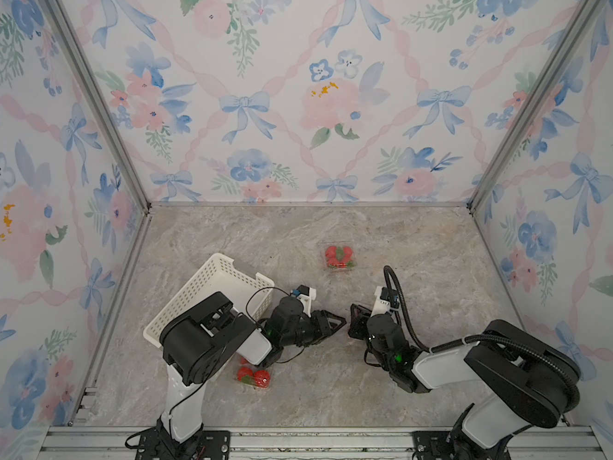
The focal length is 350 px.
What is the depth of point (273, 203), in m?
1.272
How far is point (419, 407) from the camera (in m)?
0.819
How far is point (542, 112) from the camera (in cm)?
95.0
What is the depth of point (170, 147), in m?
1.095
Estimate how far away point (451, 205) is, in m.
1.261
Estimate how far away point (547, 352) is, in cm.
49.0
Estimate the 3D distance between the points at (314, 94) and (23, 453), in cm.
107.6
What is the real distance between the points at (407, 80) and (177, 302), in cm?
85.7
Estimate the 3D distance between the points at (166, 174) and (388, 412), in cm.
97.7
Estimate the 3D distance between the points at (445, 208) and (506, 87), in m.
0.421
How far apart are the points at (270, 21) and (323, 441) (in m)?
0.982
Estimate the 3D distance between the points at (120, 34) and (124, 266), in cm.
66.6
